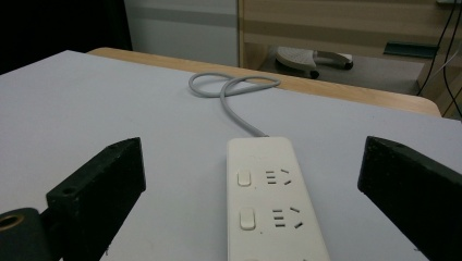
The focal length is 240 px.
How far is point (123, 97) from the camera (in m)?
0.399
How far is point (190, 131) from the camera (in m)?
0.323
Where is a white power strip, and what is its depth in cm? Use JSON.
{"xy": [275, 234], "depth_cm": 17.6}
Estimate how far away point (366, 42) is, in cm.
119.0
